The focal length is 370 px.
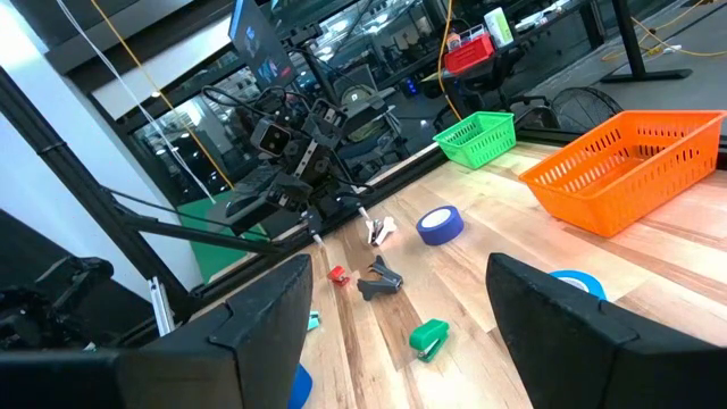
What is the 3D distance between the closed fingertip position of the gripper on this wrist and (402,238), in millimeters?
465

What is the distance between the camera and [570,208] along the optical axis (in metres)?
0.372

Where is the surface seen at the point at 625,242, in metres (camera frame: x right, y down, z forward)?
(0.232, 0.034, 0.333)

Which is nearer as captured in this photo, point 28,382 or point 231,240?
point 28,382

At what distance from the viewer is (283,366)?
8.1 centimetres

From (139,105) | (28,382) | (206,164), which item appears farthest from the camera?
(206,164)

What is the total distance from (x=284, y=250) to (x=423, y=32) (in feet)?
10.179

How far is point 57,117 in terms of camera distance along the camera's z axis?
95.88 inches

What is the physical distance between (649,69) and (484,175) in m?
3.235

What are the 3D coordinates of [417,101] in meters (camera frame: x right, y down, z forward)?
(0.436, -0.964, 3.418)

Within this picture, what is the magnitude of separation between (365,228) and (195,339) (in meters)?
0.622

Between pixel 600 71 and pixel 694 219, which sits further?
pixel 600 71

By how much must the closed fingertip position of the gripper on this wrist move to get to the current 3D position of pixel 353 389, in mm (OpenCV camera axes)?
(-26, 156, 238)

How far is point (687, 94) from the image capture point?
230.6 cm

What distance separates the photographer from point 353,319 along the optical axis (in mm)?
446

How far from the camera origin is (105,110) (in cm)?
300.2

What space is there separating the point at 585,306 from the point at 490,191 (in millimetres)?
504

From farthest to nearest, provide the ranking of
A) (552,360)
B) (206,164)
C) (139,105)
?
(206,164)
(139,105)
(552,360)

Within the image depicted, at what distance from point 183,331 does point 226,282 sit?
30.58 inches

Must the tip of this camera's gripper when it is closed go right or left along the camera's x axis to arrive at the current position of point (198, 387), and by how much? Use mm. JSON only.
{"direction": "left", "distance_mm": 33}

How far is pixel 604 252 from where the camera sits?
0.335 m

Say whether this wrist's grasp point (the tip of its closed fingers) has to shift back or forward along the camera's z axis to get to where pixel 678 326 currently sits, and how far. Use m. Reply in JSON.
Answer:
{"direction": "forward", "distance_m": 0.136}

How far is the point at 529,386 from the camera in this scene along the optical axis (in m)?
0.084

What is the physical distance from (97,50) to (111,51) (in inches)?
4.70

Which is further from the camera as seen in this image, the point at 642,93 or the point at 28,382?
the point at 642,93

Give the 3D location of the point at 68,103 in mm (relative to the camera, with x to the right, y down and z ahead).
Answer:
(-2104, -707, 2534)

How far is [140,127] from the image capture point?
3.148 meters
